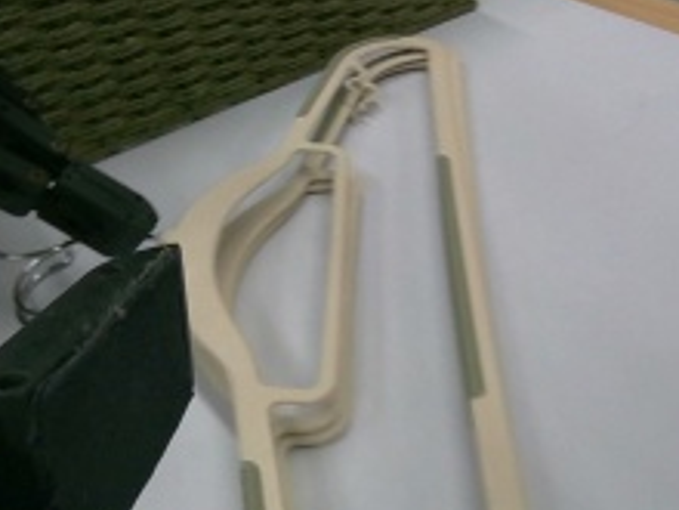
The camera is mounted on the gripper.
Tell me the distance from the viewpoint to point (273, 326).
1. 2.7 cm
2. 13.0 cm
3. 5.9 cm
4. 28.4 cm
4. 28.4 cm

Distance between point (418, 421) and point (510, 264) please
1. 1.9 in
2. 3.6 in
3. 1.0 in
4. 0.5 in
2. 3.6 in

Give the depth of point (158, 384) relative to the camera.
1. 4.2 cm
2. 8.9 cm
2. 8.9 cm

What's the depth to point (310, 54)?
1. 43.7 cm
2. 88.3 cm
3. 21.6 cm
1. 43.7 cm

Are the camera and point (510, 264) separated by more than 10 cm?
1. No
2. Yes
2. Yes

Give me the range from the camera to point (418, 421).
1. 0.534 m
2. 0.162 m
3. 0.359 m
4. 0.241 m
4. 0.241 m

